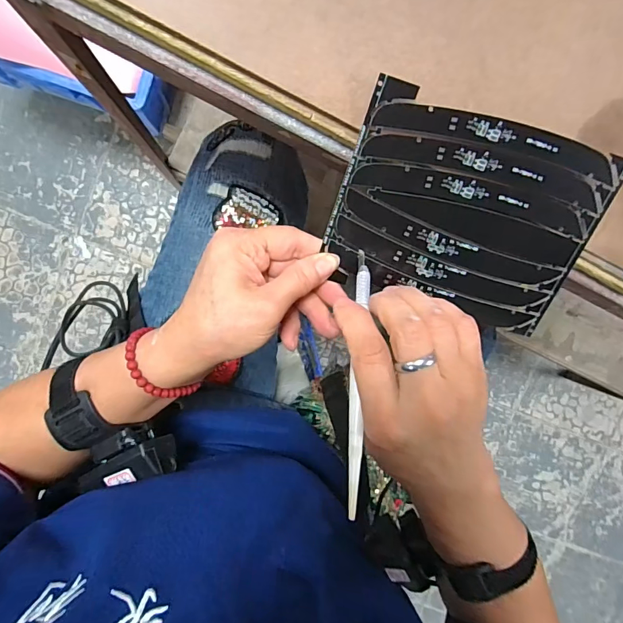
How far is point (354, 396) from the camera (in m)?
0.231
